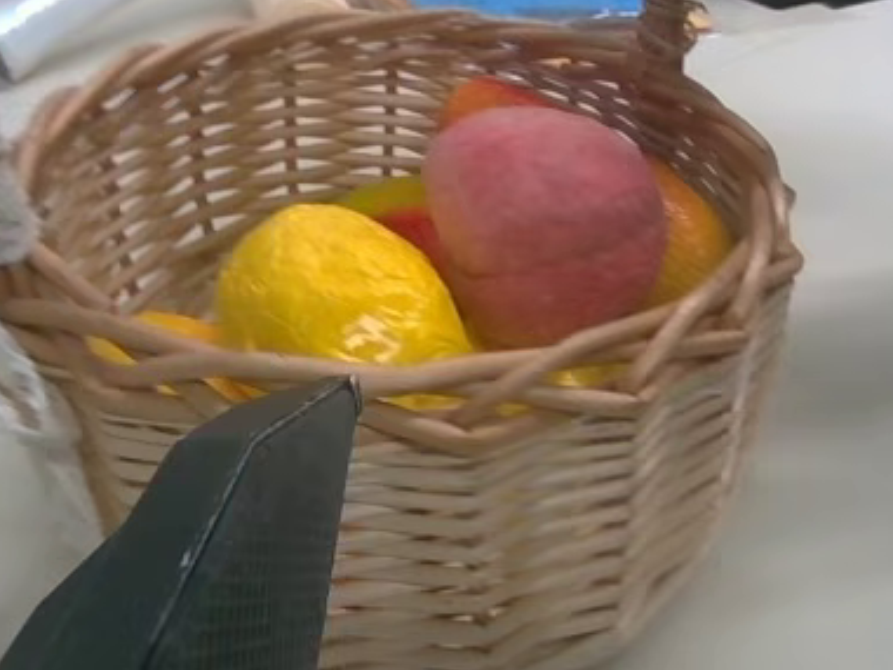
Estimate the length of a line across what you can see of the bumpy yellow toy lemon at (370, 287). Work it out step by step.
Physical span ≈ 5.5 cm
Opposite edges: (224, 269), (450, 297)
Span in pixels = √((450 − 224)² + (297 − 269)²) = 228 px
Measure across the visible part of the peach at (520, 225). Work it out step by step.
Physical span ≈ 5.9 cm
Opposite edges: (443, 244), (660, 192)
Span in pixels = √((660 − 443)² + (244 − 192)²) = 223 px
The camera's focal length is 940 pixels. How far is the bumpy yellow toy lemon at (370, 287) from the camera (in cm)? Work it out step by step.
Distance = focal length × physical span / span in pixels = 940 × 5.5 / 228 = 22.7 cm
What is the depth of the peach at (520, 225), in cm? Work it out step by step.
Distance = focal length × physical span / span in pixels = 940 × 5.9 / 223 = 24.9 cm
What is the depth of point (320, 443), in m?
0.091
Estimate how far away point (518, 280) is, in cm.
23.5
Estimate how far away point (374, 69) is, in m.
0.314
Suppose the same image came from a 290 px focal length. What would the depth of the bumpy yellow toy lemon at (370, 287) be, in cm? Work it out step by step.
Distance = focal length × physical span / span in pixels = 290 × 5.5 / 228 = 7.0 cm
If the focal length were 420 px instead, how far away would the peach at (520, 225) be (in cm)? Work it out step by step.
Distance = focal length × physical span / span in pixels = 420 × 5.9 / 223 = 11.1 cm
